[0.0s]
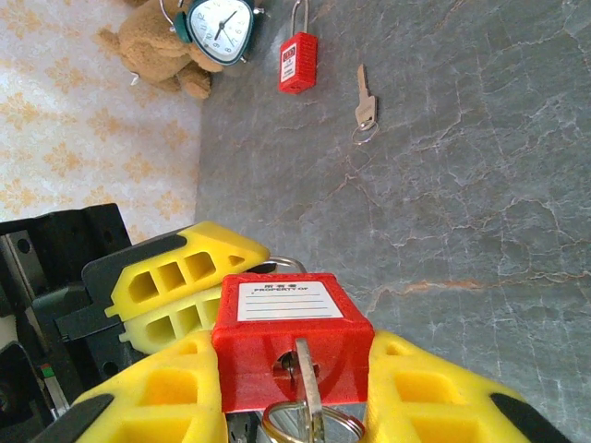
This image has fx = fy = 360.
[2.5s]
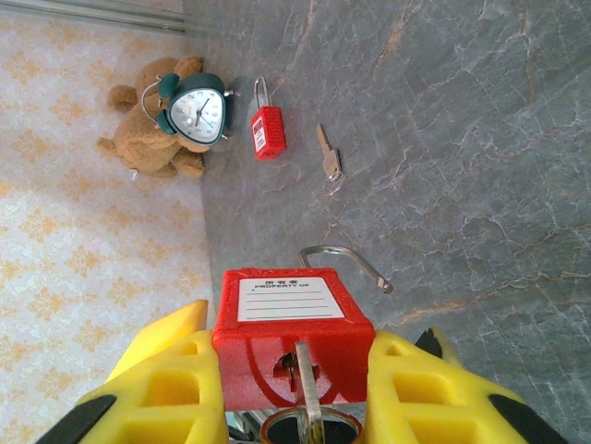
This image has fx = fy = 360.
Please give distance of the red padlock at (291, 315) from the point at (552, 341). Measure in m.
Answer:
That's roughly 0.140 m.
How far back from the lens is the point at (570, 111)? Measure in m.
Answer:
Approximately 0.146 m.
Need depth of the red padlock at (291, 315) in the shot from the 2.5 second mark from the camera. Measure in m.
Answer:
I'd estimate 0.088 m.
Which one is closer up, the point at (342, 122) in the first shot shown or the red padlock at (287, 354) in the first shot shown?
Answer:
That would be the red padlock at (287, 354) in the first shot shown.
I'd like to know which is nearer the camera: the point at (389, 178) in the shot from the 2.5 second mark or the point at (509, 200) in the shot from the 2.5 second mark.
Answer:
The point at (509, 200) in the shot from the 2.5 second mark, it seems.
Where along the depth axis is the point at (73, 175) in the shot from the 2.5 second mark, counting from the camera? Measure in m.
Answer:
Close to 0.666 m.
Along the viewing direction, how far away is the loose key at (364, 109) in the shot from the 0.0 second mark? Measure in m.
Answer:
0.272 m from the camera.
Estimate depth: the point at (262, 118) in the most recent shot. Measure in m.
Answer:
The camera is 0.367 m from the point at (262, 118) in the most recent shot.
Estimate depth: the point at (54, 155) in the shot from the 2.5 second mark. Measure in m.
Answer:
Approximately 0.653 m.
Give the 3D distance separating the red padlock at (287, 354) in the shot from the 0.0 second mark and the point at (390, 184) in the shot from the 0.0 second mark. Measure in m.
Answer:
About 0.188 m apart.
